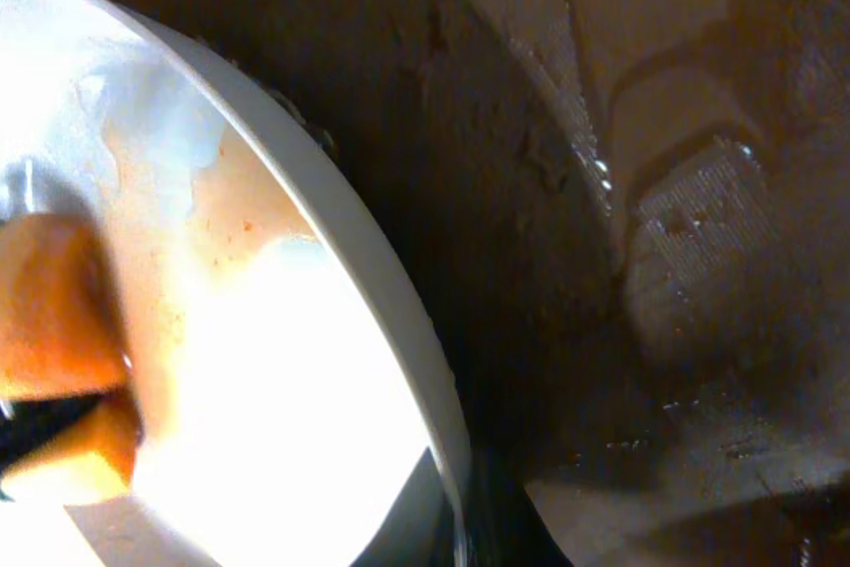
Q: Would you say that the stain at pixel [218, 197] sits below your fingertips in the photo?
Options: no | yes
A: no
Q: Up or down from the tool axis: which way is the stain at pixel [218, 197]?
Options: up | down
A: up
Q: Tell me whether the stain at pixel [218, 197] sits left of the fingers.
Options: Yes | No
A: Yes
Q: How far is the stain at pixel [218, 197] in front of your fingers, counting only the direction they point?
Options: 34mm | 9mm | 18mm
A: 34mm
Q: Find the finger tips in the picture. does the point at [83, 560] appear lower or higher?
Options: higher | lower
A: lower
